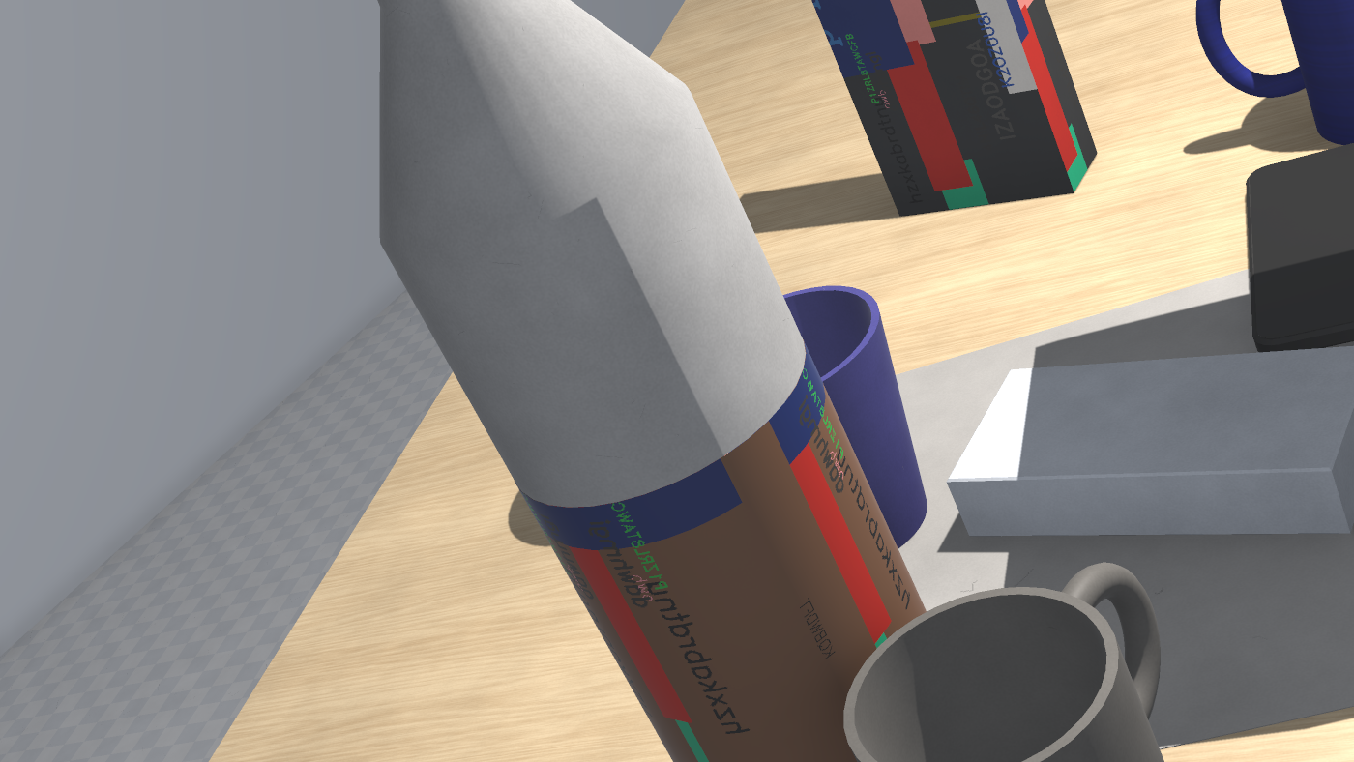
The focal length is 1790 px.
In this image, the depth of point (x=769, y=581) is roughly 47.0 cm.
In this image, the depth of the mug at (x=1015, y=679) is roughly 49.9 cm.
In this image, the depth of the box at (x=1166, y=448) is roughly 59.8 cm.
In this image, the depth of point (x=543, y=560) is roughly 76.1 cm.
